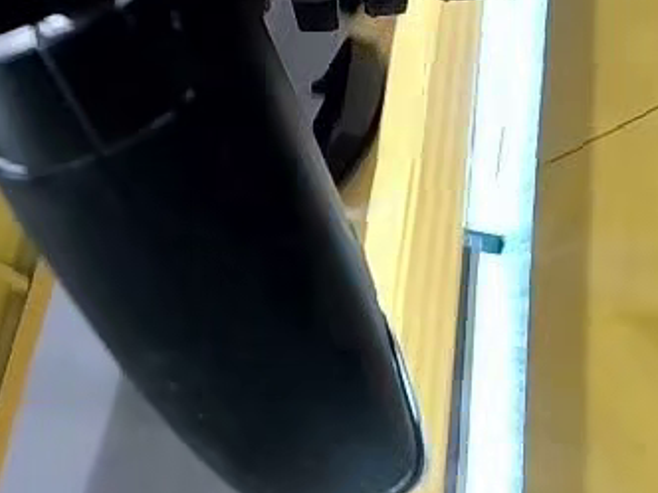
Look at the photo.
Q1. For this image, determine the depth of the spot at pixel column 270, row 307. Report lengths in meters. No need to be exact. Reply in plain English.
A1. The z-distance from the camera to the spot at pixel column 270, row 307 is 0.06 m.

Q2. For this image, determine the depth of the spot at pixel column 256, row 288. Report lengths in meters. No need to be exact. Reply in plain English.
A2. The z-distance from the camera to the spot at pixel column 256, row 288 is 0.06 m.

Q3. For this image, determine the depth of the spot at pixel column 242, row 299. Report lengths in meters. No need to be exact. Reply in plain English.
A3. The z-distance from the camera to the spot at pixel column 242, row 299 is 0.06 m.

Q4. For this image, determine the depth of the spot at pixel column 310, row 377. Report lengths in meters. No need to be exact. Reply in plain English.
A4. The z-distance from the camera to the spot at pixel column 310, row 377 is 0.07 m.

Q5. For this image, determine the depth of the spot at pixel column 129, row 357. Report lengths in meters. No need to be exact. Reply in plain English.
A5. The z-distance from the camera to the spot at pixel column 129, row 357 is 0.07 m.

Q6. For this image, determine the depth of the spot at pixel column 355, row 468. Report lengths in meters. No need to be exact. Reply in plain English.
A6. The z-distance from the camera to the spot at pixel column 355, row 468 is 0.09 m.

